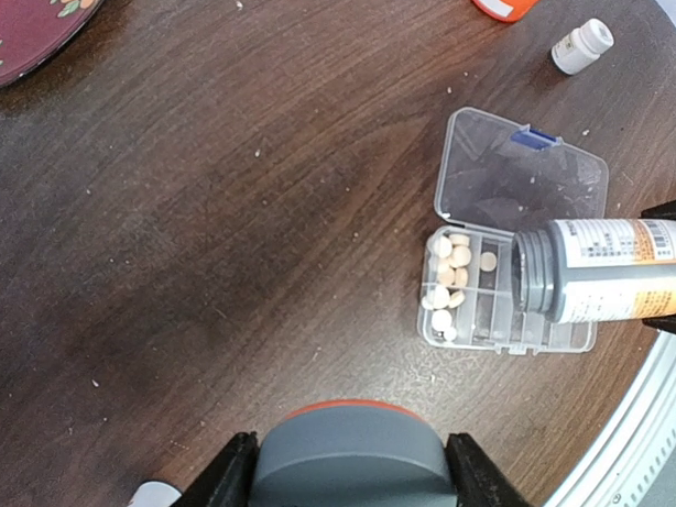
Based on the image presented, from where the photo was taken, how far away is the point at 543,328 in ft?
0.669

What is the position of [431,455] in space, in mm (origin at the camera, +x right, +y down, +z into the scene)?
(21, 45, 72)

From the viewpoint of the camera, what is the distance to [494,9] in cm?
22.4

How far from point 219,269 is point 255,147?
70 mm

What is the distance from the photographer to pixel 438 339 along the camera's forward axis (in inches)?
7.74

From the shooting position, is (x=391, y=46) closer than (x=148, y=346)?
No

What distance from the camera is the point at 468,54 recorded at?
22.7cm

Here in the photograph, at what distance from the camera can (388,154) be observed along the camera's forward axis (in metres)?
0.210

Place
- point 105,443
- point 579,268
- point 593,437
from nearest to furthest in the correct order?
point 579,268 → point 105,443 → point 593,437

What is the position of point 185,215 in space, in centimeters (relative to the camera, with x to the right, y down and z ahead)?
(-8.2, -2.1, 18.9)

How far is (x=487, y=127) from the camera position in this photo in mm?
222

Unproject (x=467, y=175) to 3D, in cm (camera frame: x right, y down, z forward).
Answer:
(7.9, -4.9, 21.6)

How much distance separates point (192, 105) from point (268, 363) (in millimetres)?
153

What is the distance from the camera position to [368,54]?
0.703 feet

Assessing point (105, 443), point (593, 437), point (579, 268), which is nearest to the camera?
point (579, 268)

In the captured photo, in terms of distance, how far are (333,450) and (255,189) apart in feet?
0.505

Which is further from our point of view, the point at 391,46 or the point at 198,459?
the point at 391,46

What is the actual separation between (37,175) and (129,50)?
98mm

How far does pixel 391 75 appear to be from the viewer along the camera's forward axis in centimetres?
21.5

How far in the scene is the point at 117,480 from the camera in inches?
6.55

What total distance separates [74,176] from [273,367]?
6.40 inches

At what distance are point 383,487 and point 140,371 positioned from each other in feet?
0.527

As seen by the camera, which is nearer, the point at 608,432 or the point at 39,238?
the point at 39,238
